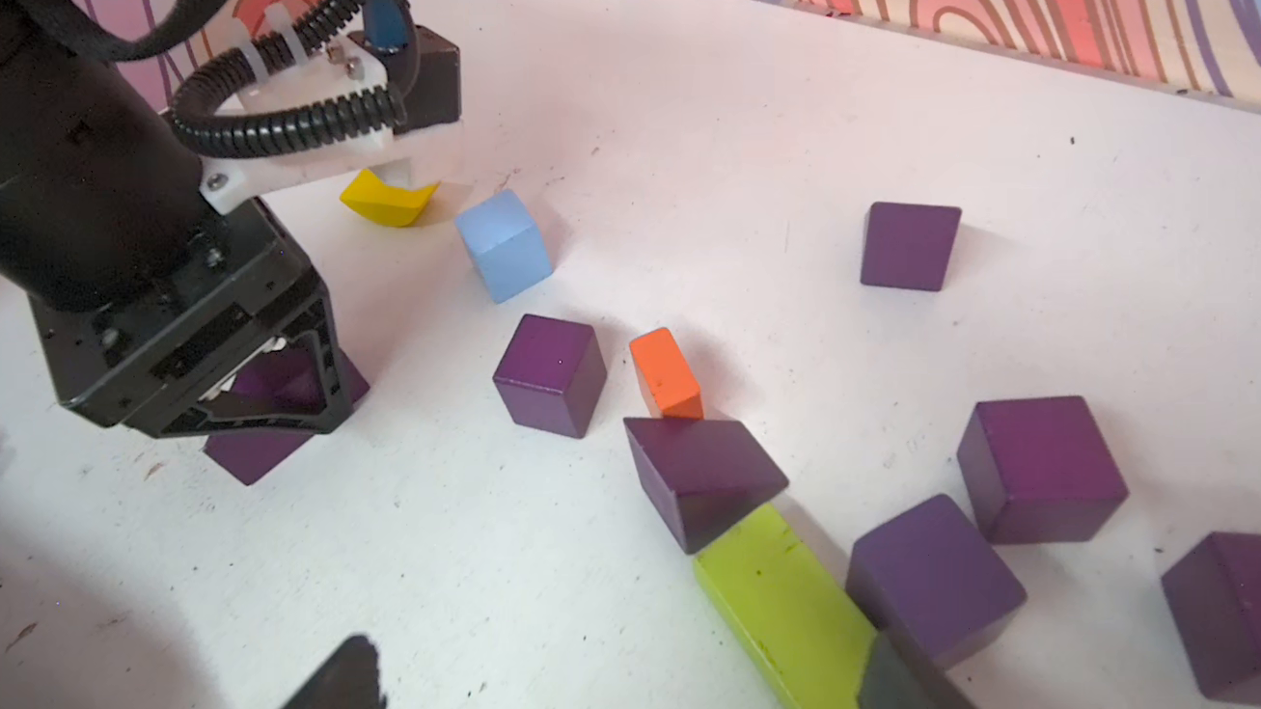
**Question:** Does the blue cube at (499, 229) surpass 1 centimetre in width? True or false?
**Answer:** True

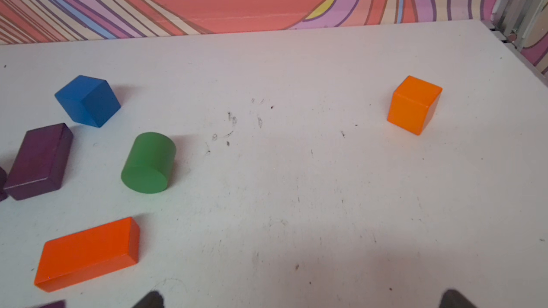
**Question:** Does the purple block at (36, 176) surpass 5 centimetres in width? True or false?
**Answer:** False

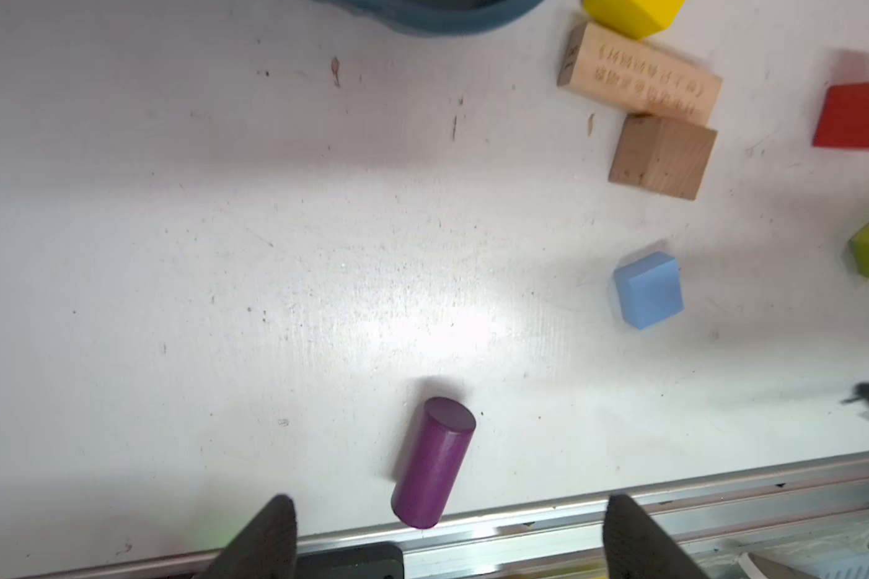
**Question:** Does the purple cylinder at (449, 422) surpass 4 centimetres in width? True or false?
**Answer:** False

